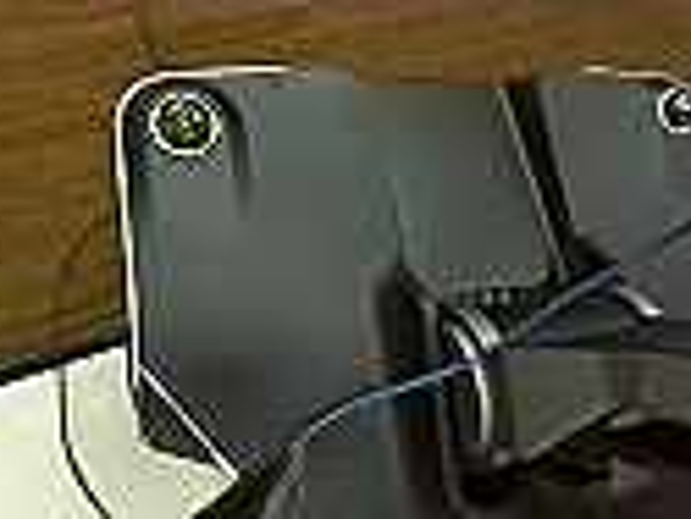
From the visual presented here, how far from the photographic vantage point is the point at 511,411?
0.35 metres

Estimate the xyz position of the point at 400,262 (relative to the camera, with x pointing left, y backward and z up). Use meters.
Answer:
(-0.050, -0.448, -0.002)

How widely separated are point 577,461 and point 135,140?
41.3 centimetres

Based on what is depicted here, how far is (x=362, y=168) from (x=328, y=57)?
384 mm

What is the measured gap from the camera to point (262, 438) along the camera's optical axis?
0.39 m

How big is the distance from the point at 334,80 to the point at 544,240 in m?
0.28

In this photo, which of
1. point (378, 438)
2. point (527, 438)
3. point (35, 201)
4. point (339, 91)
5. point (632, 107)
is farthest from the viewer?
point (35, 201)

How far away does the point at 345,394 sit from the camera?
0.41 m

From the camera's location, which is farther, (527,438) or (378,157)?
(378,157)

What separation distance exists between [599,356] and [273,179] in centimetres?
29.3

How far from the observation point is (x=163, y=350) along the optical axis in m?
0.40

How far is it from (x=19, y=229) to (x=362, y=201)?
1.553ft

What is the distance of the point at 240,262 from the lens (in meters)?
0.42

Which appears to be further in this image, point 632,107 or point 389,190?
point 632,107

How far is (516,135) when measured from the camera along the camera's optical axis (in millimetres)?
554

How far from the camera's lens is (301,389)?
1.335 feet

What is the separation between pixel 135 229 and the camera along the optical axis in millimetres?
411

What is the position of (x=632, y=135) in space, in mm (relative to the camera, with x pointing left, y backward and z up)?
(-330, -557, 143)

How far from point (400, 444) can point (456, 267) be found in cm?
17.9

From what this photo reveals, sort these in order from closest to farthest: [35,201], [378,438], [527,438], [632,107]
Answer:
[527,438], [378,438], [632,107], [35,201]

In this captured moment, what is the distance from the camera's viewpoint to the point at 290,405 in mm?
403

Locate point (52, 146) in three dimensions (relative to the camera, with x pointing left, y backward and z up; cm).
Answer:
(37.9, -67.5, 14.7)

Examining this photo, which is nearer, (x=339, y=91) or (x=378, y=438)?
(x=378, y=438)
